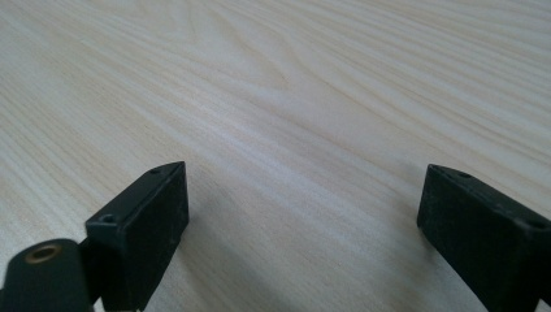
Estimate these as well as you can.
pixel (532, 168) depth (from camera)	113 millimetres
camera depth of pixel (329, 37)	149 millimetres
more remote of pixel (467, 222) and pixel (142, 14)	pixel (142, 14)
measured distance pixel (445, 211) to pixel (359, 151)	44 millimetres
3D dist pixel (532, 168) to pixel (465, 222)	70 millimetres
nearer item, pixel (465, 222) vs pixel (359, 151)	pixel (465, 222)
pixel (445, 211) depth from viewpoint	77 millimetres
